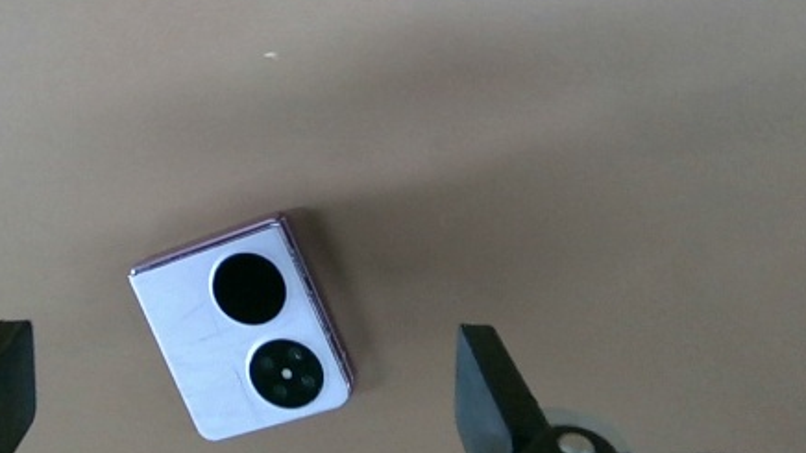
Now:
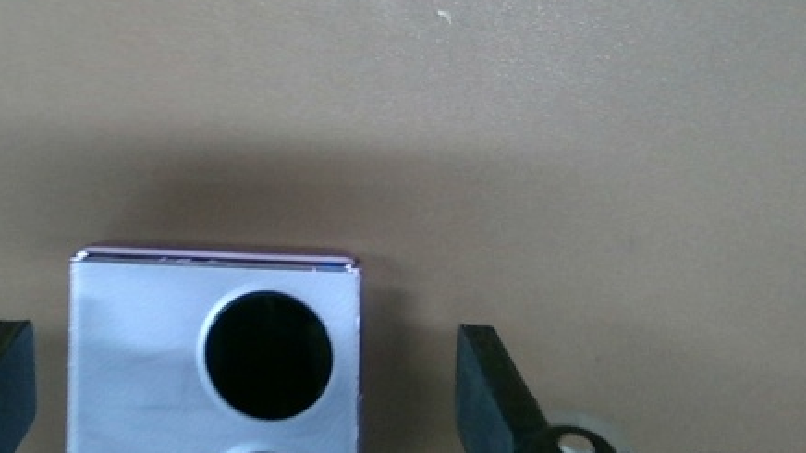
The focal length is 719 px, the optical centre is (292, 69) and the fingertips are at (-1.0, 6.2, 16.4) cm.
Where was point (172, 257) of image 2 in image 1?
[177, 256]
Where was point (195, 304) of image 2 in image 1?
[199, 276]
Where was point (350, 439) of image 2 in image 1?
[313, 318]
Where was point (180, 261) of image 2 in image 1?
[182, 256]
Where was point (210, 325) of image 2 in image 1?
[212, 284]
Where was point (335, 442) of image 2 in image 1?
[306, 322]
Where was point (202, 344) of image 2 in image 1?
[213, 296]
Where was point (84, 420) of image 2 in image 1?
[172, 358]
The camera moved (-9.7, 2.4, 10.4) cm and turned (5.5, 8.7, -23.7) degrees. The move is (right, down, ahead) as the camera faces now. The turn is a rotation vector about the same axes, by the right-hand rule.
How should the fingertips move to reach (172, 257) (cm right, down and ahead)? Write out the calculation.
Match in image 1: (177, 256)
Lens distortion: small
With the camera's turn undone = (177, 256) rotated by (-5.5, -8.7, 23.7) degrees = (-27, 249)
Shift in x = -27 − 172 = -199 px
Pixels from centre = -27 − 292 = -319 px
Depth = (focal length × move right − pixels from centre × move ahead) / shift = (719 × (-9.7) − (-319) × 10.4) / (-199) = (-6974.3 − (-3317.6)) / (-199) = -3656.7 / (-199) = 18.4 cm
Right of the camera = (x − centre x) × depth / focal length = (172 − 292) × 18.4 / 719 = -3.1 cm
Down from the camera = (y − centre y) × depth / focal length = (257 − 69) × 18.4 / 719 = 4.8 cm
Offset = (right, down, depth) − fingertips = (-3.1, 4.8, 18.4) − (-1.0, 6.2, 16.4) = (-2.1, -1.4, 2.0) cm
Between the fingers? no
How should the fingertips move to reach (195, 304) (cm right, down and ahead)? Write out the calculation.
Match in image 1: (199, 276)
Lens distortion: small
With the camera's turn undone = (199, 276) rotated by (-5.5, -8.7, 23.7) degrees = (-14, 279)
Shift in x = -14 − 195 = -209 px
Pixels from centre = -14 − 292 = -306 px
Depth = (focal length × move right − pixels from centre × move ahead) / shift = (719 × (-9.7) − (-306) × 10.4) / (-209) = (-6974.3 − (-3182.4)) / (-209) = -3791.9 / (-209) = 18.1 cm
Right of the camera = (x − centre x) × depth / focal length = (195 − 292) × 18.1 / 719 = -2.4 cm
Down from the camera = (y − centre y) × depth / focal length = (304 − 69) × 18.1 / 719 = 5.9 cm
Offset = (right, down, depth) − fingertips = (-2.4, 5.9, 18.1) − (-1.0, 6.2, 16.4) = (-1.4, -0.3, 1.7) cm
Between the fingers? no
